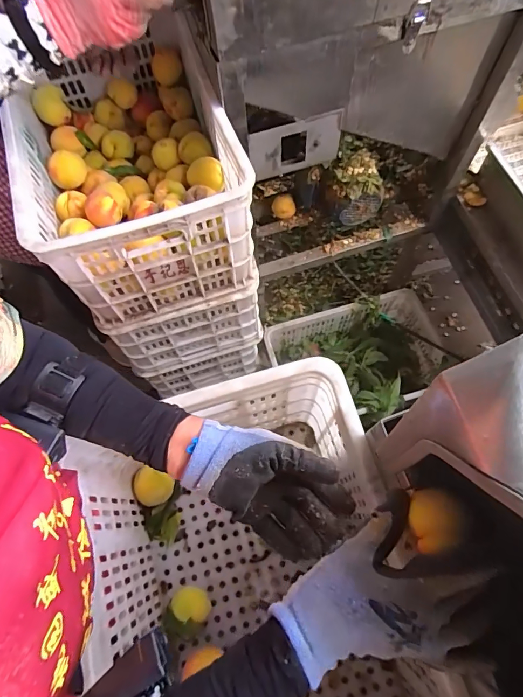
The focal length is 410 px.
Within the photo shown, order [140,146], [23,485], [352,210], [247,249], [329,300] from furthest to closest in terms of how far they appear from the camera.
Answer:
[329,300], [352,210], [140,146], [247,249], [23,485]

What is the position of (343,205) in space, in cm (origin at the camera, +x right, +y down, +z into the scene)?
(23.0, -39.9, 113.8)

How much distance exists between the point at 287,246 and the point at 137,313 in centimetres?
112.1

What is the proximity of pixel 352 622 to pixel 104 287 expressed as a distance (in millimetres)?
625

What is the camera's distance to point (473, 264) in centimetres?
128.1

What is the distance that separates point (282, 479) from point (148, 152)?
0.79 m

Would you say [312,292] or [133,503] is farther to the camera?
[312,292]

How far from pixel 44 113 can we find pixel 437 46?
769 millimetres

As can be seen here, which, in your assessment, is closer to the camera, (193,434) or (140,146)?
(193,434)

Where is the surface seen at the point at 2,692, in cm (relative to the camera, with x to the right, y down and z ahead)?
(-13.8, 18.3, 21.5)

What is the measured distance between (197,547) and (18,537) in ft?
1.60

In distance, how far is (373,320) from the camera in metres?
1.40

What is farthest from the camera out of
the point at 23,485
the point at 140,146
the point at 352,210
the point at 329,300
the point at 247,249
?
the point at 329,300

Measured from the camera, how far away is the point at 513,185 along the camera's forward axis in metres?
1.06

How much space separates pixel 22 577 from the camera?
0.24 metres

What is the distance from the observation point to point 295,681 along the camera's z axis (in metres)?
0.27

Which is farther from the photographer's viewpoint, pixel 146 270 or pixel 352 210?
pixel 352 210

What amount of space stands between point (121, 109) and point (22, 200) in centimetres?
41.8

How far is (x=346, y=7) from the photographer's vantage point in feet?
1.94

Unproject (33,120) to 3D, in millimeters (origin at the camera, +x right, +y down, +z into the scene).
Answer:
(-444, -445, 809)

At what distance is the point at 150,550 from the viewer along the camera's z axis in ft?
2.18

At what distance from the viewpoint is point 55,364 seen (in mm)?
385

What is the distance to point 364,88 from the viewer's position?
786 millimetres
